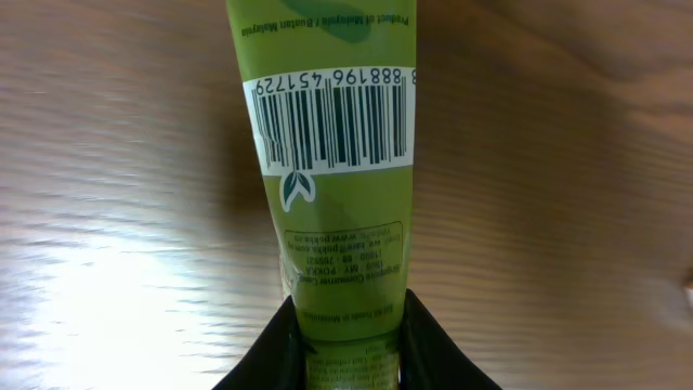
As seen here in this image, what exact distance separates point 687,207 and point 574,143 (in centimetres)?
10.3

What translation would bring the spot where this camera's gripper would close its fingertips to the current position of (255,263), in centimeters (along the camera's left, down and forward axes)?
(3.2, -0.9, 3.5)

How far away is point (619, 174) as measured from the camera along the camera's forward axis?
18.3 centimetres

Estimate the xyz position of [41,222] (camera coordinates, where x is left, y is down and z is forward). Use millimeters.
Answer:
(92, 9, 107)

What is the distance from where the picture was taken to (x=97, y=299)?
115 millimetres

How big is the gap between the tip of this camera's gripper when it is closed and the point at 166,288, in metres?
0.07

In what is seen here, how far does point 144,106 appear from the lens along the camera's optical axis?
4.33 inches

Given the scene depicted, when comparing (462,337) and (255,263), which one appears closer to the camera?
(255,263)

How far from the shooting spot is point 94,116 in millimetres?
106

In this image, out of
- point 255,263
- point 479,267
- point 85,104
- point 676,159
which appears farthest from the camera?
point 676,159

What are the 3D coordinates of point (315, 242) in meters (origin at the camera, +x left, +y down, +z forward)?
(0.006, 0.010, 0.071)

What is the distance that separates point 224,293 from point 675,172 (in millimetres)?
246

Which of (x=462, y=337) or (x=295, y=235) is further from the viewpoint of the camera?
(x=462, y=337)

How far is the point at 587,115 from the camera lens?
0.17 meters

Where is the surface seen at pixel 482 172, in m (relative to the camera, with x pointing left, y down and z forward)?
(-0.061, -0.009, 0.155)

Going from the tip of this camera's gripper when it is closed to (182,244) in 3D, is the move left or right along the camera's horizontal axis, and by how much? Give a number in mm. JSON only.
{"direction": "left", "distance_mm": 55}

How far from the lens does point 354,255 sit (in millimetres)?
71

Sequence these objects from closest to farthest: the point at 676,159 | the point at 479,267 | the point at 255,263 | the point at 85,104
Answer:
the point at 85,104 → the point at 255,263 → the point at 479,267 → the point at 676,159

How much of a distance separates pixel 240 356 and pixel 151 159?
0.08 m

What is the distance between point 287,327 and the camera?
7.1cm

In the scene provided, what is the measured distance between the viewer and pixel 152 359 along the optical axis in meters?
0.12

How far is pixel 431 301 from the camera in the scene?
0.520 feet

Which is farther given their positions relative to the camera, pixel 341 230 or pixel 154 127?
pixel 154 127

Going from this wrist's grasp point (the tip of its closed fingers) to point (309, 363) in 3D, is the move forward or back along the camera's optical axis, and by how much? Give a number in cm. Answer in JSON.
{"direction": "back", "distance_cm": 1.7}

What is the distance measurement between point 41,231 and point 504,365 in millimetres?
205

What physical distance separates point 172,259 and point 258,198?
3.6 cm

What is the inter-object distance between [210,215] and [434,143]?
3.60 inches
